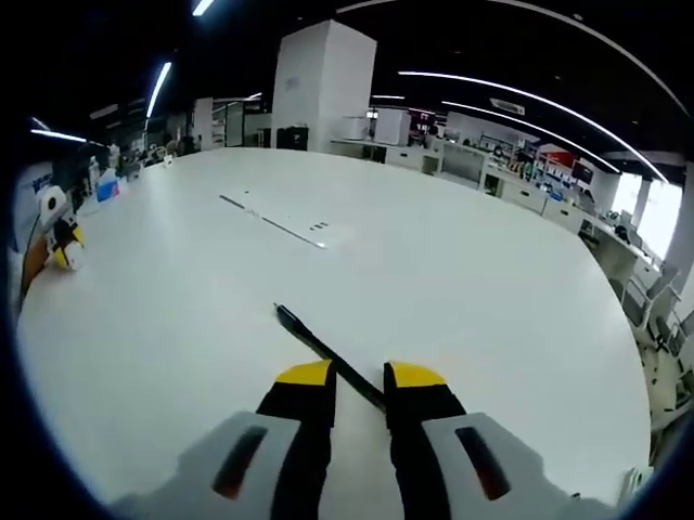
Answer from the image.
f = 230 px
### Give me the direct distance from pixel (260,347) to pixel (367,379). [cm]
The distance is about 6.7 cm.

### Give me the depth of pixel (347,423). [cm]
About 9.3 cm.

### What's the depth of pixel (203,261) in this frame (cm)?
Roughly 18.9 cm from the viewpoint.

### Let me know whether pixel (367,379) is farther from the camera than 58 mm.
Yes

